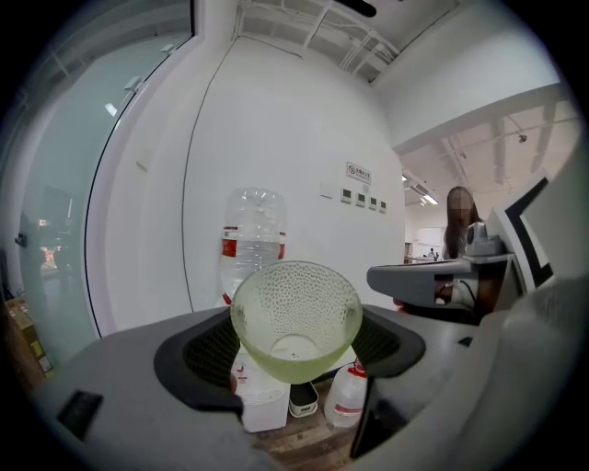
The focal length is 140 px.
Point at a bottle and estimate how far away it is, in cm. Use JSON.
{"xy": [254, 231], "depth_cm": 46.0}
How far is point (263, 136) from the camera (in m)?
0.700
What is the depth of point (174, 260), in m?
0.540
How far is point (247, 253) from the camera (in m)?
0.445
